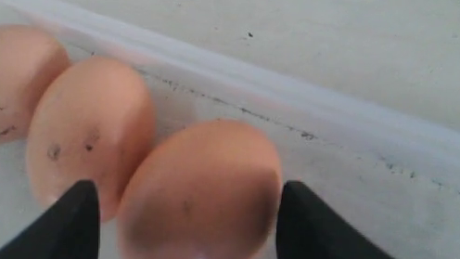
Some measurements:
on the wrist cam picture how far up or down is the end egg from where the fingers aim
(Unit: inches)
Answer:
Up: 0.2 in.
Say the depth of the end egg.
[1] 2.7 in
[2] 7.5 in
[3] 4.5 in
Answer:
[3] 4.5 in
